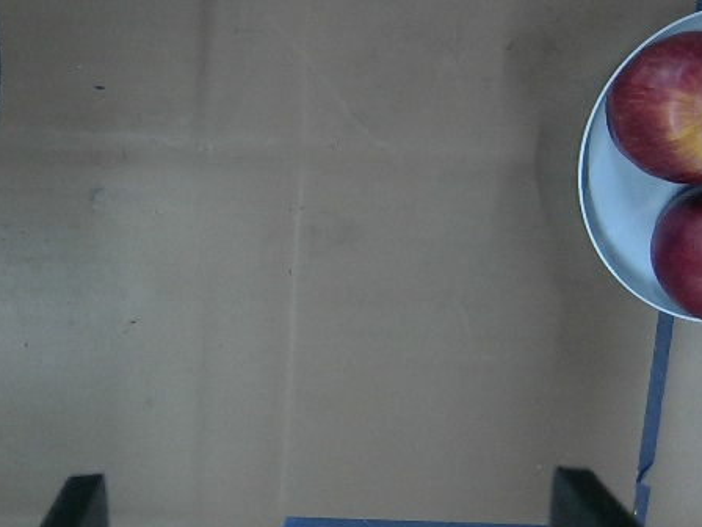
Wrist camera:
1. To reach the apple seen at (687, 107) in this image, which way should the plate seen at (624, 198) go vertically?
up
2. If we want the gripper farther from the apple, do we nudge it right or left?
left
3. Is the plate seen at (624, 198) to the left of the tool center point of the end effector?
no
